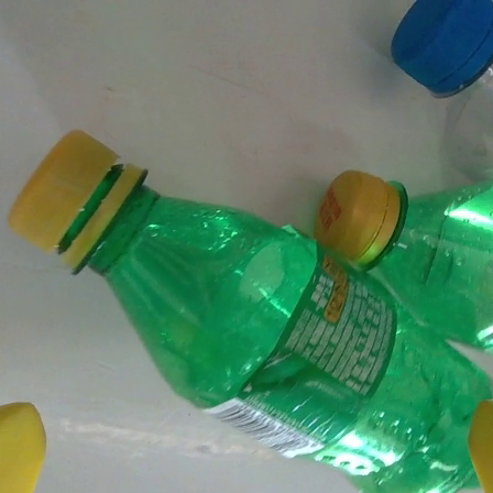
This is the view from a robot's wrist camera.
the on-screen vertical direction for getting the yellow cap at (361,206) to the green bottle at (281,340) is down
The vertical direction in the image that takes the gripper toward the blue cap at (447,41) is up.
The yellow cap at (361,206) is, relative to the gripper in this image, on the right.
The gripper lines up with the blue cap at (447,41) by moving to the right.
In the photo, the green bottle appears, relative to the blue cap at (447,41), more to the left.
